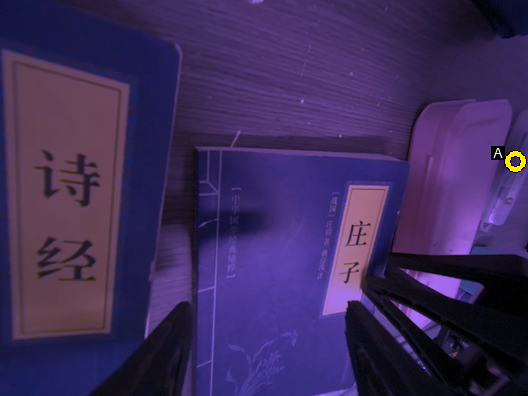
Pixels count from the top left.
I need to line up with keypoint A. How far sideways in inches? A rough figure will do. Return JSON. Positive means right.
{"right_in": 11}
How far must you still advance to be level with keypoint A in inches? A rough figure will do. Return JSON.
{"value_in": 7}
